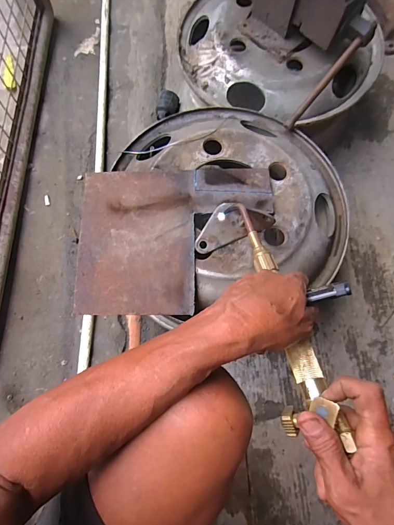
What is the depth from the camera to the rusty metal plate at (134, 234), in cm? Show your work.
Edges: (136, 172), (137, 315)
Actual size across the line of sight ≈ 23.2 cm
Size in pixels = √((137 - 136)² + (315 - 172)²) = 143 px
Focal length ≈ 310 px
Distance = focal length × actual size / size in pixels = 310 × 23.2 / 143 = 50.3 cm
